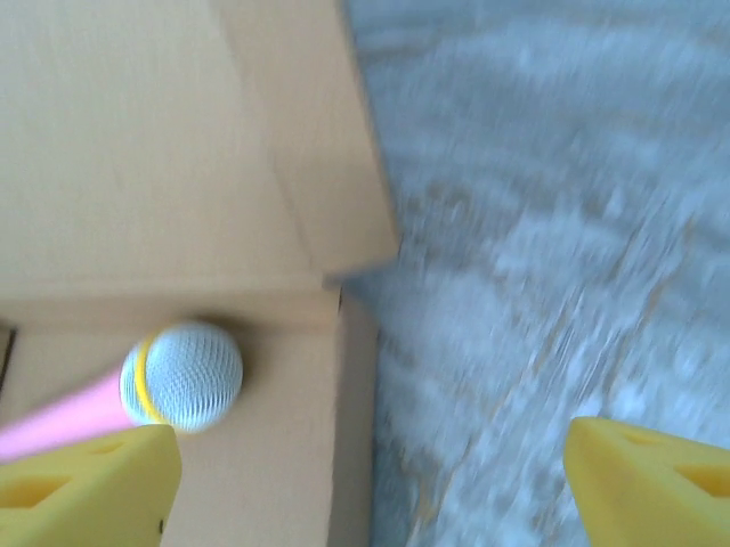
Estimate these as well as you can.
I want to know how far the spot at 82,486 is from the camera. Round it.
3 inches
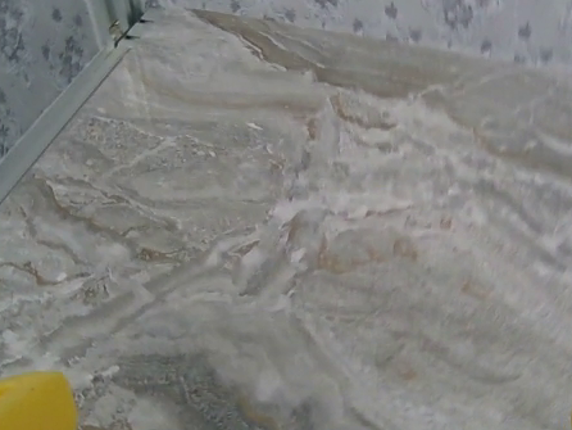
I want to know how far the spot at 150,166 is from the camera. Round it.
13 inches
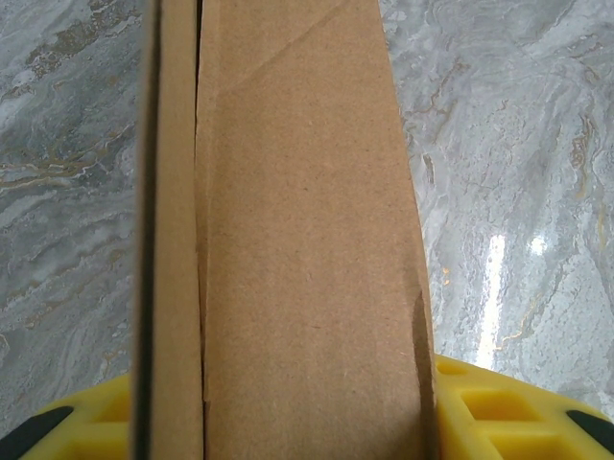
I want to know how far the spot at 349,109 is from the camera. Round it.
3 inches
